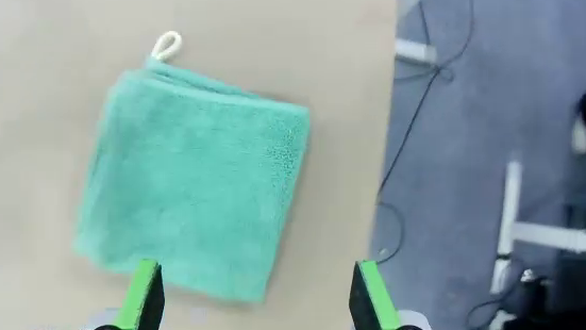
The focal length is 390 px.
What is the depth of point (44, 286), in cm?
33.3
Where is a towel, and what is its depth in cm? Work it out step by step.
Position in the image: (196, 183)
Opposite edges: (97, 138), (293, 193)
Apparent size = √((293 - 97)² + (193 - 138)²) = 204 px
Actual size ≈ 17.4 cm
Distance from the camera = focal length × actual size / apparent size = 390 × 17.4 / 204 = 33.3 cm
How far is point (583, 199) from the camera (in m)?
1.283
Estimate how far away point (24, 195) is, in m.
0.334
